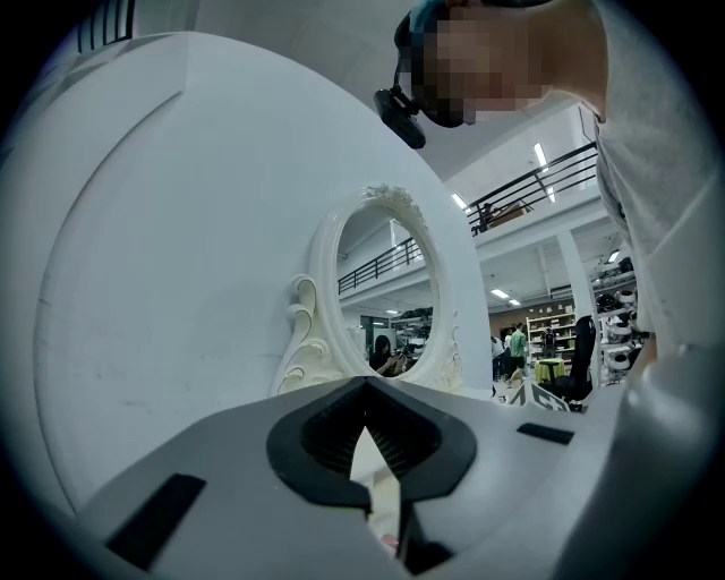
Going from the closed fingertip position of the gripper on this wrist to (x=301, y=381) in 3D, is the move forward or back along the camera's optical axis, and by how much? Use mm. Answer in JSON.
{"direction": "forward", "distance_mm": 187}

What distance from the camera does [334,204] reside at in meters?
0.439

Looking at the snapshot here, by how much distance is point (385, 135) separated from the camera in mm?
733

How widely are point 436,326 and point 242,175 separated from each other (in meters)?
0.761

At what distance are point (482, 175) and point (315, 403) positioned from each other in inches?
197.75

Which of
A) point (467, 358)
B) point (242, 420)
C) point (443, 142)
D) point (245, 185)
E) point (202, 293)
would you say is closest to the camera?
point (242, 420)

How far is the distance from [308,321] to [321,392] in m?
0.266

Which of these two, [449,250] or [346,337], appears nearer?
[346,337]

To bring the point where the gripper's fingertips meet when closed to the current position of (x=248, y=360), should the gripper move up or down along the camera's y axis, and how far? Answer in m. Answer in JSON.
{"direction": "down", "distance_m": 0.082}

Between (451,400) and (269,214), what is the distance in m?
0.440

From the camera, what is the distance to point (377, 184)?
569 mm

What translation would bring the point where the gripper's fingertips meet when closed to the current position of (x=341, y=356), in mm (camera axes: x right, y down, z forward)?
(-52, 93, 251)

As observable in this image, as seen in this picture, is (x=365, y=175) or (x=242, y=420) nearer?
(x=242, y=420)

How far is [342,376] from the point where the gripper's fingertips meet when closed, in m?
0.294

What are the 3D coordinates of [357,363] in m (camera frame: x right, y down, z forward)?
(-0.009, 0.169, 0.376)

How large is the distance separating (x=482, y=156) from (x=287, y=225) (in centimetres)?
501.1

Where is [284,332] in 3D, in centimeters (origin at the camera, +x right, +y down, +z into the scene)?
(-15.3, 8.6, 32.1)

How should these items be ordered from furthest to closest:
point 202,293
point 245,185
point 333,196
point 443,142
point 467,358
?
point 443,142
point 467,358
point 333,196
point 245,185
point 202,293

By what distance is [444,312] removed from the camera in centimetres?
64.1

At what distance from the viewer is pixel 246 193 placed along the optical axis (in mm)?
322

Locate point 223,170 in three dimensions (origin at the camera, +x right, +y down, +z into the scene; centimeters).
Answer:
(-33.0, -28.7, 29.3)

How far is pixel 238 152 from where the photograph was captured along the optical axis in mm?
315

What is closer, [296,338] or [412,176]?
[296,338]

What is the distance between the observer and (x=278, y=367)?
0.986 ft

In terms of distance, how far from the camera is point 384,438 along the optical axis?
7.8 centimetres

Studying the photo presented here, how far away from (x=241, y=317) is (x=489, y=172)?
5.032 meters

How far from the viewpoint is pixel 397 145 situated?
0.775m
